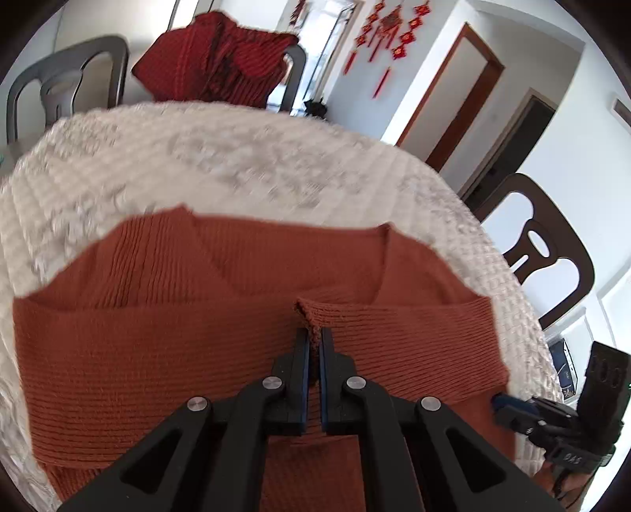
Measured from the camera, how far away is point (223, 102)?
1.530 ft

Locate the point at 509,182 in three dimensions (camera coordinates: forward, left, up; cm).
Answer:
(44.7, -52.2, 23.1)

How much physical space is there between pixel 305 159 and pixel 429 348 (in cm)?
24.6

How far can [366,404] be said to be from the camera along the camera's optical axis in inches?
2.50

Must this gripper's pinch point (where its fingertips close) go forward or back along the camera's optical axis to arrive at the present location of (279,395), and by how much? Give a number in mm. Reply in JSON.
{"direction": "back", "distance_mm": 62}

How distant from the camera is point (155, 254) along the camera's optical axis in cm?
12.0

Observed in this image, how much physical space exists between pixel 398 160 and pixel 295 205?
12.22 inches

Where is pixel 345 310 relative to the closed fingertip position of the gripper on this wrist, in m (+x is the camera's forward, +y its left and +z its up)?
(0.009, -0.020, 0.011)

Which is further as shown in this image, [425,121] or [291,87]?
[425,121]

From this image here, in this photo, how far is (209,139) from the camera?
0.790 ft

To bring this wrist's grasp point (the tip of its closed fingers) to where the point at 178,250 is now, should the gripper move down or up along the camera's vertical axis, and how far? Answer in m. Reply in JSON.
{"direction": "up", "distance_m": 0.046}

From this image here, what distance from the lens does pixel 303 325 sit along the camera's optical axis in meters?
0.130

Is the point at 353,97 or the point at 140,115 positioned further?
the point at 353,97

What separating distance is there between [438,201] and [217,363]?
39.9cm

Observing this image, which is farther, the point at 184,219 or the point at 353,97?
the point at 353,97

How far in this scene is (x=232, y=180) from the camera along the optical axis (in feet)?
0.671

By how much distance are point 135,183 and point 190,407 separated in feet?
0.643

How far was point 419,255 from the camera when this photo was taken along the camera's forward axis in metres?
0.214

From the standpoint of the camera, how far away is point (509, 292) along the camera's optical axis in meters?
0.279

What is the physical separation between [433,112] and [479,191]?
1109 millimetres

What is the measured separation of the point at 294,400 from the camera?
68mm

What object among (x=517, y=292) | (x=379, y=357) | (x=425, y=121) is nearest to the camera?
(x=379, y=357)

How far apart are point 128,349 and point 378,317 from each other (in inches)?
5.39

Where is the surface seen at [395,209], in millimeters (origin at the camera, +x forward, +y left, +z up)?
(275, -102, 73)

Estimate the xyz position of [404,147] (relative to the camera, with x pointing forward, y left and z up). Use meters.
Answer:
(2.088, -0.941, 1.230)

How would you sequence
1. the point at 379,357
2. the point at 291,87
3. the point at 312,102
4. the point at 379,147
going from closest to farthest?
1. the point at 379,357
2. the point at 379,147
3. the point at 291,87
4. the point at 312,102

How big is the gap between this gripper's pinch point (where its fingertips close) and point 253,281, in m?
0.046
